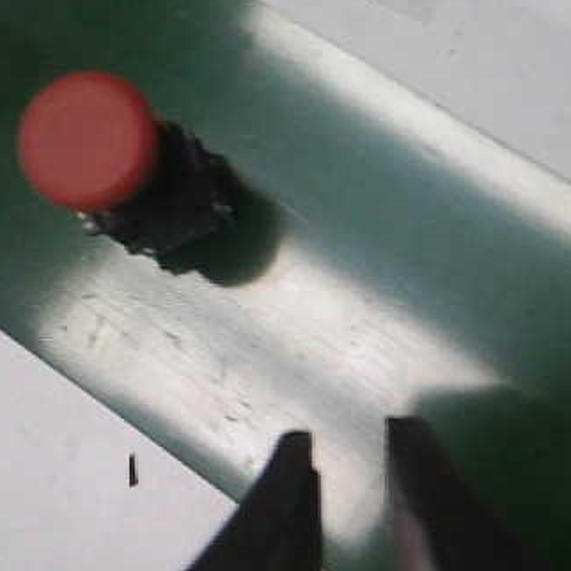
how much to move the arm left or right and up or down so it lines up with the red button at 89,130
6.7 cm left and 2.4 cm up should do it.
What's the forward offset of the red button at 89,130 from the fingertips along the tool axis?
Around 11.5 cm to go.
